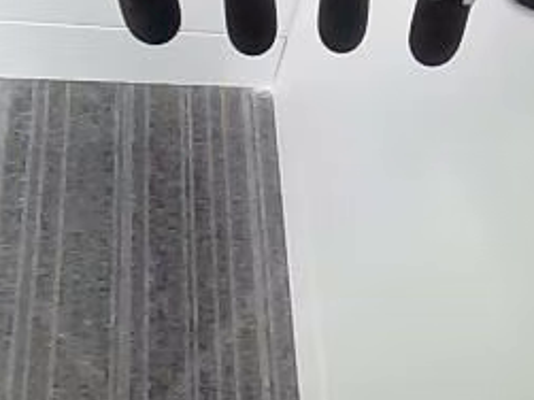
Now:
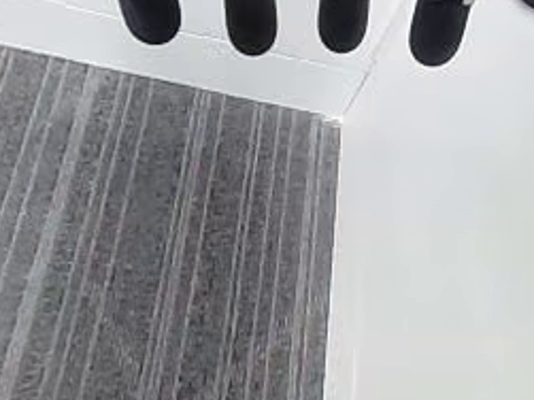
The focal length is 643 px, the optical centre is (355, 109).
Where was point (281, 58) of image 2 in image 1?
[205, 36]
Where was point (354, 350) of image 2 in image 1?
[316, 317]
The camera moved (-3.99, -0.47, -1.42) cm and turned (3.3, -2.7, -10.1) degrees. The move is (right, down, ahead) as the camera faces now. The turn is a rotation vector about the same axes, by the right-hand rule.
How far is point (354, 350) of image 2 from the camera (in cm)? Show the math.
In image 1: (316, 317)
Lens distortion: small
Corrected for the turn = (316, 317) rotated by (-3.3, 2.7, 10.1) degrees = (306, 350)
Disparity in x = 306 - 354 = -48 px
Pixels from centre = 306 - 355 = -49 px
Depth = (focal length × move right - pixels from centre × move ahead) / disparity = (643 × (-3.99) - (-49) × (-1.42)) / (-48) = (-2565.57 - 69.58) / (-48) = -2635.15 / (-48) = 54.9 cm
